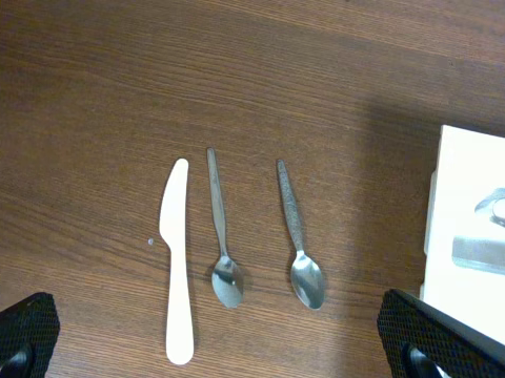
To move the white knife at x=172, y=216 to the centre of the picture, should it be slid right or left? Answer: Right.
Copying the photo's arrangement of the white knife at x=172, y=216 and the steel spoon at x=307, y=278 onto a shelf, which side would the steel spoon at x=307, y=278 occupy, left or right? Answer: Right.
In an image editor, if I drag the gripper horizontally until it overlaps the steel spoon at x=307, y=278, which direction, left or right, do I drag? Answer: Right.
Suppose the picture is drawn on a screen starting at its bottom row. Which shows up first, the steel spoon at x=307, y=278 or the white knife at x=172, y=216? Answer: The steel spoon.
